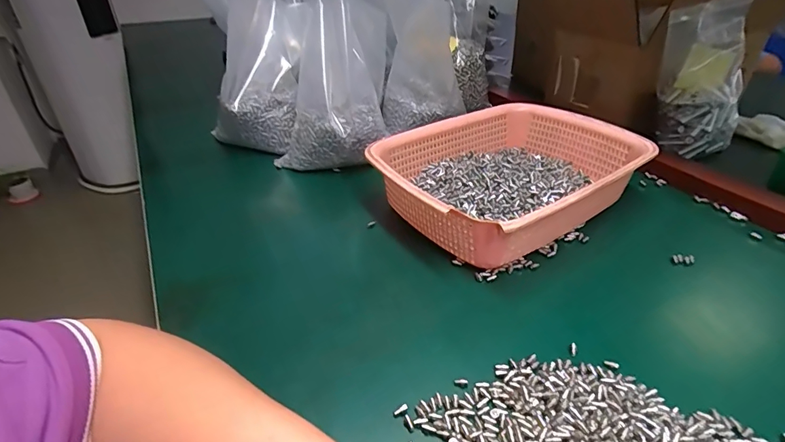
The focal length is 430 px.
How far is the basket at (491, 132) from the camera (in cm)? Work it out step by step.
Edge pixels: (407, 222), (651, 141)
Actual size ≈ 29.8 cm
Size in the image = √((651 − 407)² + (222 − 141)²) = 257 px
Distance = focal length × actual size / size in the image = 430 × 29.8 / 257 = 49.9 cm
